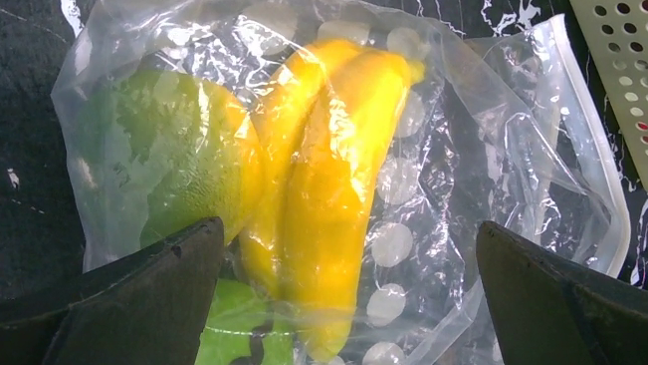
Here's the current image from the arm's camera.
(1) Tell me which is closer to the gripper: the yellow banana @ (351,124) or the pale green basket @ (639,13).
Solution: Should be the yellow banana.
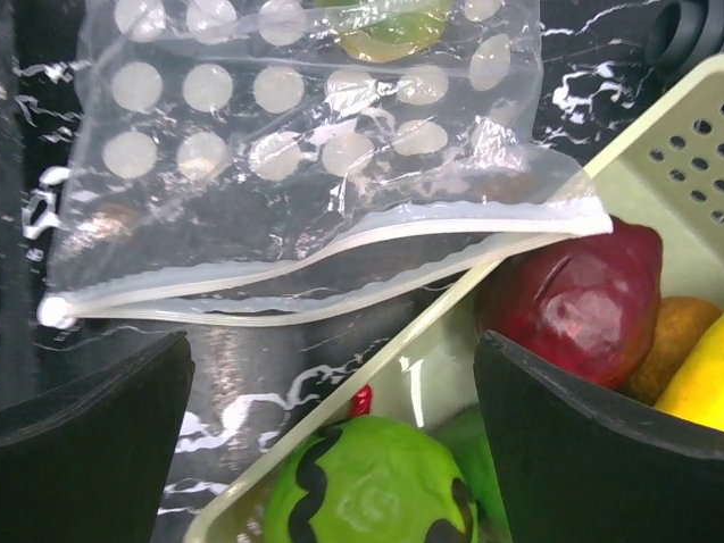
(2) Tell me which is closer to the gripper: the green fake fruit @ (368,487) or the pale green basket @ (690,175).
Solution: Should be the green fake fruit.
